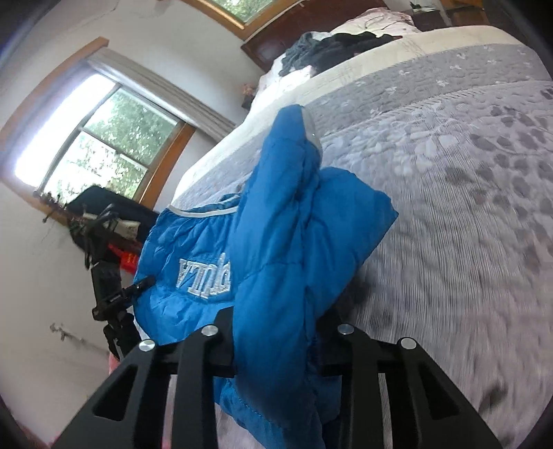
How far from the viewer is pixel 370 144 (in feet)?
0.776

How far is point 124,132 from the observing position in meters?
1.483

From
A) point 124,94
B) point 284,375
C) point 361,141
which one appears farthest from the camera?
point 124,94

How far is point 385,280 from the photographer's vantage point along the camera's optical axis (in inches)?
6.58

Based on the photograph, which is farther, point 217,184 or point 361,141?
point 217,184

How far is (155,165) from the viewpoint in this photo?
5.515 ft

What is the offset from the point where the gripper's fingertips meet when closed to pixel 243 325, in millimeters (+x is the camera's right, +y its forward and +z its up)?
(-15, -47, -1)

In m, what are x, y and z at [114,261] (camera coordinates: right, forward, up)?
(-1.158, 1.174, -0.186)

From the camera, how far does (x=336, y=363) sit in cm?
6.5

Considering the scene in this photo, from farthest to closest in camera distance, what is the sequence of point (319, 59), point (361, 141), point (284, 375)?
point (319, 59) → point (361, 141) → point (284, 375)

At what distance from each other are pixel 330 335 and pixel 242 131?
0.693 metres

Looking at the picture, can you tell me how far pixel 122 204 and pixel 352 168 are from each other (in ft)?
4.753

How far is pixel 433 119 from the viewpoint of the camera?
6.89 inches

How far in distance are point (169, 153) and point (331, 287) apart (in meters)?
2.113

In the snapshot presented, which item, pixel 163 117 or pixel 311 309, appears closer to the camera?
pixel 311 309

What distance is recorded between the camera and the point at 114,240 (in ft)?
3.687

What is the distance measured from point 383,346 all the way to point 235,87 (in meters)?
3.200

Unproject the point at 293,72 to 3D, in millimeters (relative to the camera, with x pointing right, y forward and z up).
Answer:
(160, 1567, 1546)

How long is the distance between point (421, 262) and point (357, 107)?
0.868ft

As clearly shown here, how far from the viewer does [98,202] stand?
1025mm

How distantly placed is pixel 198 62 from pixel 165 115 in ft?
3.268

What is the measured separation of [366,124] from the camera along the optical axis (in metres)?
0.253

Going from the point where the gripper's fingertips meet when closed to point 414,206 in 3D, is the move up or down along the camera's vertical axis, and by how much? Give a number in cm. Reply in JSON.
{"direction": "up", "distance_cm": 6.5}

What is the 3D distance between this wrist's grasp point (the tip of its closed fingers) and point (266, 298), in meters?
0.046

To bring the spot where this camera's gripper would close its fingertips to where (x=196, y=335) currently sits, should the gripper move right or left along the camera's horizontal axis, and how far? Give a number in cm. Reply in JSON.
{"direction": "left", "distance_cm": 3.3}

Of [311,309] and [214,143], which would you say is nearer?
[311,309]

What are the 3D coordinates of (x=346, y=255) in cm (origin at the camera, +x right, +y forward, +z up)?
(3.4, 10.1, -1.0)
